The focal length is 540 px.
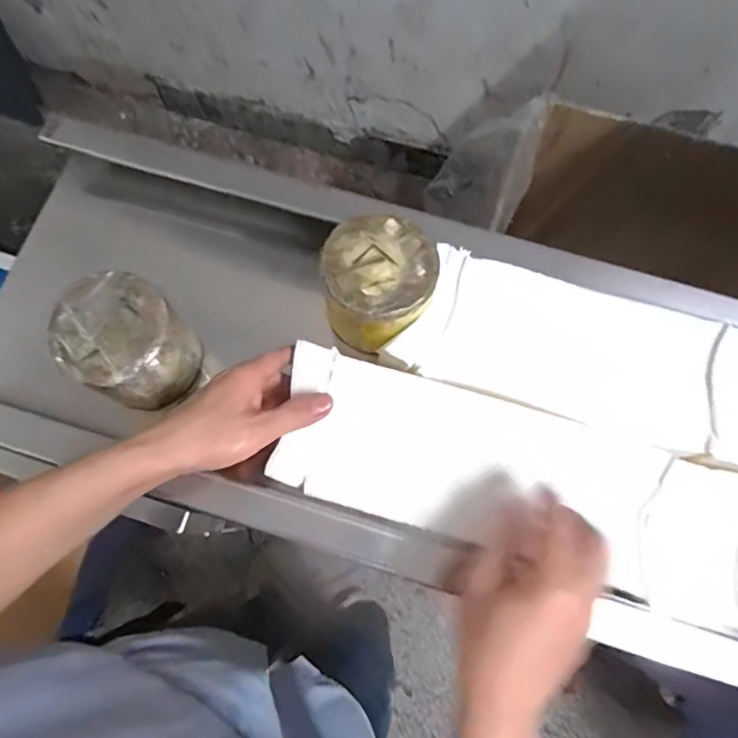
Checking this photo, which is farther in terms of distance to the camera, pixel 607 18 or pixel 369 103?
pixel 369 103

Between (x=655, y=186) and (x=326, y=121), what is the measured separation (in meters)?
0.89

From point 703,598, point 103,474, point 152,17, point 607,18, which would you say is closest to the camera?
point 103,474

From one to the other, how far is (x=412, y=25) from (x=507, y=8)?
0.625 ft

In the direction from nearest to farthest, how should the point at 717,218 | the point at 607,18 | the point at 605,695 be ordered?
the point at 717,218, the point at 607,18, the point at 605,695

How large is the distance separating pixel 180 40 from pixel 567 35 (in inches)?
35.19

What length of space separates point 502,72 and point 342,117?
1.364 ft

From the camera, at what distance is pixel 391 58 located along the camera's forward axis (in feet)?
3.87

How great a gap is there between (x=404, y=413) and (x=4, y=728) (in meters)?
0.31

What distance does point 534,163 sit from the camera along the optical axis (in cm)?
83.3

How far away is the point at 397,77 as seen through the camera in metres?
1.23

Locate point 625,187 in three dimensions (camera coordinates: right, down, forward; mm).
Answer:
(381, -270, 806)

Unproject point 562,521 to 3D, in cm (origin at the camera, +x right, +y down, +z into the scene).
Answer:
(13.0, 10.3, 36.5)

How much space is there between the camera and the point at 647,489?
42.2 centimetres

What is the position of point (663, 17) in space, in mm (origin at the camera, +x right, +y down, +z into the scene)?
(523, -625, 965)

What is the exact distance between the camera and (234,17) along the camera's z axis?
1216 mm

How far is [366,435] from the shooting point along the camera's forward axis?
1.457ft

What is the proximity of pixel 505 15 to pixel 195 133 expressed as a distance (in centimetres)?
95.3

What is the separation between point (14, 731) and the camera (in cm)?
28.8

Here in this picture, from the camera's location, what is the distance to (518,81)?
1163 mm

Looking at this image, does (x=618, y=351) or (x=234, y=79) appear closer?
(x=618, y=351)

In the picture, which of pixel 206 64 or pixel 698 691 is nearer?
pixel 698 691

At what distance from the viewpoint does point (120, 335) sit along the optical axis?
1.369 ft
